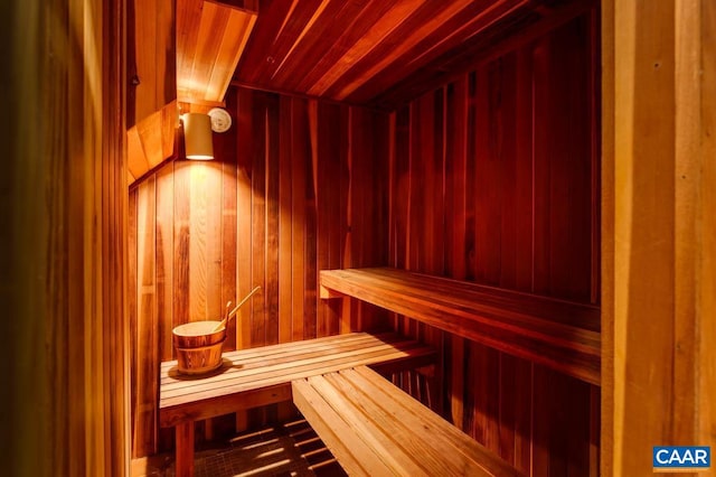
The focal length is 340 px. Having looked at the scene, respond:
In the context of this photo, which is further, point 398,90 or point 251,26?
point 398,90

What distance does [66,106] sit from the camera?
1.35 ft

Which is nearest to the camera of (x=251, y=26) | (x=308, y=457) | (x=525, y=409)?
(x=251, y=26)

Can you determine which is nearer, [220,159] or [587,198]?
[587,198]

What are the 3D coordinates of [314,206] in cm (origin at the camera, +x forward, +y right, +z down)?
(285, -36, -27)

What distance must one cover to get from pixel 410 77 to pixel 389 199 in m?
1.03

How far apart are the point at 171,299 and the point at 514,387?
7.43ft

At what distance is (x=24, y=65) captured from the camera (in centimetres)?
34

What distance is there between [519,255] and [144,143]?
199 centimetres

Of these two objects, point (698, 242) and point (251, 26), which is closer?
point (698, 242)

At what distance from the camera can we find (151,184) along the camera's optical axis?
7.55 feet

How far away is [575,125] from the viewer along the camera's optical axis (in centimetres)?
167

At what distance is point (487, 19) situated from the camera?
1776 millimetres

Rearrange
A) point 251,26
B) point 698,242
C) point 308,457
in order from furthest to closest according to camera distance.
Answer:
point 308,457 > point 251,26 > point 698,242

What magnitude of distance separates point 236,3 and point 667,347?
1.83 metres

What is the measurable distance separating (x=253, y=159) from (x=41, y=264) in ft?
7.82

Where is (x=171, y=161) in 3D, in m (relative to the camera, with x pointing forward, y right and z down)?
(2.35, -1.28, -0.53)

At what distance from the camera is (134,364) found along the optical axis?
227 cm

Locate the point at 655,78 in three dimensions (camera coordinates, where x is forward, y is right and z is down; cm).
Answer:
(61, 53, -28)

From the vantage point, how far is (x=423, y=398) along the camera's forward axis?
267cm

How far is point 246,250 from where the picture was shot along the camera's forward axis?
260cm

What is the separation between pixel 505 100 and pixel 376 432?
1919 millimetres

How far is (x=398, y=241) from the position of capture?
9.95ft
